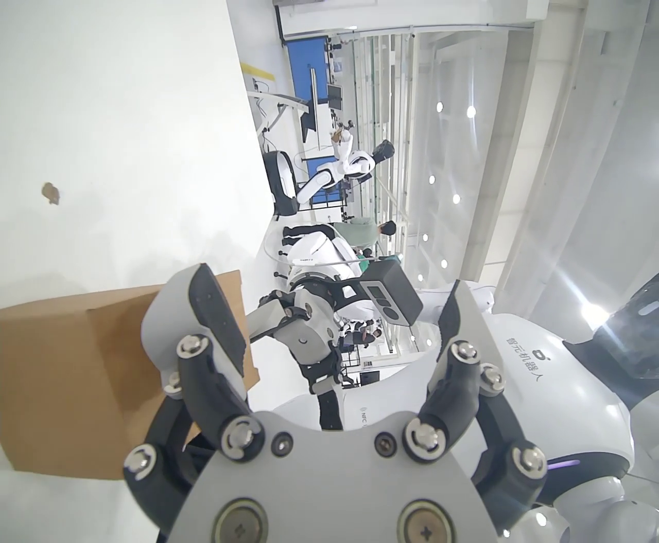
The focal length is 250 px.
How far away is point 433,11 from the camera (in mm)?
3661

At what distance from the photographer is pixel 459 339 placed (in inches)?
3.67

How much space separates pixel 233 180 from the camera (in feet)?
1.455

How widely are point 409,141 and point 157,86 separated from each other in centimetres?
683.8

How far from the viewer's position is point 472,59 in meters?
4.279

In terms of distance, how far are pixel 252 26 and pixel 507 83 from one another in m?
4.199

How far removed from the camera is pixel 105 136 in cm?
18.5

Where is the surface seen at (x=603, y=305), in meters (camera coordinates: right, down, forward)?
(4.236, 0.533, 3.576)

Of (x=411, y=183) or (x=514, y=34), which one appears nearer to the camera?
(x=514, y=34)

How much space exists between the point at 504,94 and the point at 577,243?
289.6 cm

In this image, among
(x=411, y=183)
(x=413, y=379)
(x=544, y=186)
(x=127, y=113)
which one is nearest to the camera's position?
(x=127, y=113)

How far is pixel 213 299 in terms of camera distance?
0.090m

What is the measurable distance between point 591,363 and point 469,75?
609.6cm

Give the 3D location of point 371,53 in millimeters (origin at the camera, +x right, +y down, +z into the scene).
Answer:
(778, -4865, 5249)

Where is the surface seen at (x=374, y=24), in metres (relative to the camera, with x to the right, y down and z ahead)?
(0.636, -4.160, 3.877)

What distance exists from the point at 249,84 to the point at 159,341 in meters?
3.336

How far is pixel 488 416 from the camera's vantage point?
0.074 metres

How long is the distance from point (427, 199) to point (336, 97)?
12.424 ft

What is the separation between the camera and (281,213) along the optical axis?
278.4 cm

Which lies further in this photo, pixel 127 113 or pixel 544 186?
pixel 544 186

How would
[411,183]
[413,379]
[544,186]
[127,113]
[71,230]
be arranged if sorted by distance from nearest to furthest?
[71,230]
[127,113]
[413,379]
[544,186]
[411,183]

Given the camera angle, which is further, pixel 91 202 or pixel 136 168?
pixel 136 168

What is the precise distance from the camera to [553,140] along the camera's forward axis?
150.78 inches
